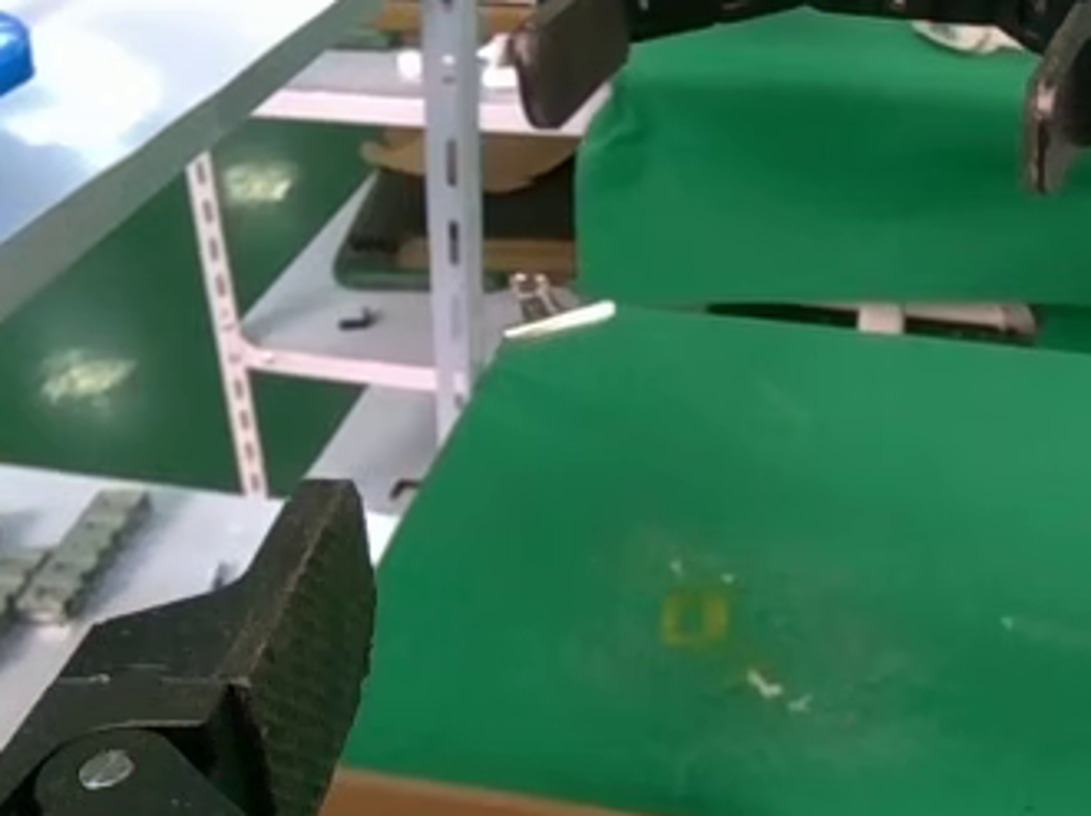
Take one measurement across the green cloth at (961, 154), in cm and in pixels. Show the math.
Physical span ≈ 23.4 cm
Edges: (945, 302), (972, 59)
Span in pixels = √((972 − 945)² + (302 − 59)²) = 244 px
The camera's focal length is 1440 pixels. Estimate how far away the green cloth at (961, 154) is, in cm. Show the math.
Depth = focal length × physical span ÷ span in pixels = 1440 × 23.4 ÷ 244 = 138.1 cm
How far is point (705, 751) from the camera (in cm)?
61.6
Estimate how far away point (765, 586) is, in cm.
70.6
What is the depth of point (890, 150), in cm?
135.8
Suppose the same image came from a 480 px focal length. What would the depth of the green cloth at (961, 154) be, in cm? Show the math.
Depth = focal length × physical span ÷ span in pixels = 480 × 23.4 ÷ 244 = 46.0 cm
